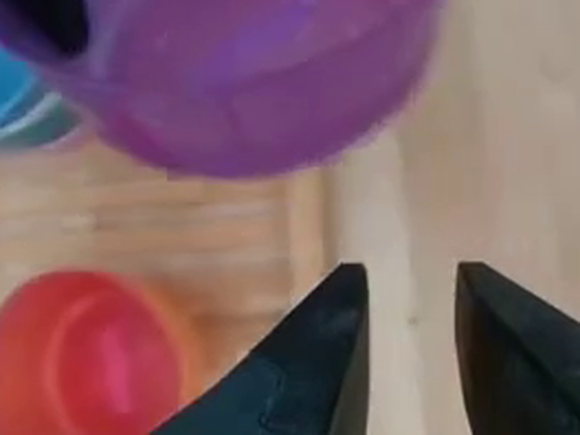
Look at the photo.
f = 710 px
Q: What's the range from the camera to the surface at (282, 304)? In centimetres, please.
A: 38.7 centimetres.
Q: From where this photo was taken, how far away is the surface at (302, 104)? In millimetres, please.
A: 162 millimetres.
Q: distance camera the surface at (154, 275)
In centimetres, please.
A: 41.4 centimetres.
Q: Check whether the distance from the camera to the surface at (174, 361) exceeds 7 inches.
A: Yes.
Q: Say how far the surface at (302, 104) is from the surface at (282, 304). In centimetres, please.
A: 23.6 centimetres.
